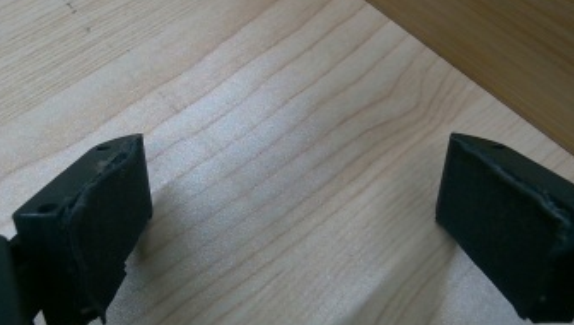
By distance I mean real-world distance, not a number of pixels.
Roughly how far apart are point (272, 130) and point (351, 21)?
0.052 meters

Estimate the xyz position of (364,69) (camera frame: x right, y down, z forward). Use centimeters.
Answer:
(2.5, -3.0, 12.1)

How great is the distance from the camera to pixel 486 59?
0.113 meters

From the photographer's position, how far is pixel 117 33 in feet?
0.401

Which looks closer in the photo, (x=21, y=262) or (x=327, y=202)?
(x=21, y=262)

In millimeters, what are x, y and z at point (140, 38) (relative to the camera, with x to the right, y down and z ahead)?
(-49, -42, 122)

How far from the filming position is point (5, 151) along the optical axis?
101 mm

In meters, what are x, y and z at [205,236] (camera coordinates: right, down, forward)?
(-0.021, 0.019, 0.095)

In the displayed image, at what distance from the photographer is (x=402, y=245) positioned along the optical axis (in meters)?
0.098

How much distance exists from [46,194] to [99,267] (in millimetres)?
16

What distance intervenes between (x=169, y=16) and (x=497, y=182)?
0.112 metres

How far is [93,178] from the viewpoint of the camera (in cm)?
6.8

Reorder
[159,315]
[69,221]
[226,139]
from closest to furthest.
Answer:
[69,221]
[159,315]
[226,139]

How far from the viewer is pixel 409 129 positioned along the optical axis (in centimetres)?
11.3

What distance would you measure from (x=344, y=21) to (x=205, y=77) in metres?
0.052

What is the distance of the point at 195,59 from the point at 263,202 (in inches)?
2.12

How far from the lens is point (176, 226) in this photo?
0.315 ft

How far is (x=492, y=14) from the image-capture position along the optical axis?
0.104 metres

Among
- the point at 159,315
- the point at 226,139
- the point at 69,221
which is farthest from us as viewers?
the point at 226,139

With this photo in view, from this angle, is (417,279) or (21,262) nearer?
(21,262)

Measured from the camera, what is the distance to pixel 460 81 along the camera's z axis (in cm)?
12.2

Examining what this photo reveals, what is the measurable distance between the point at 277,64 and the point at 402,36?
0.146 feet
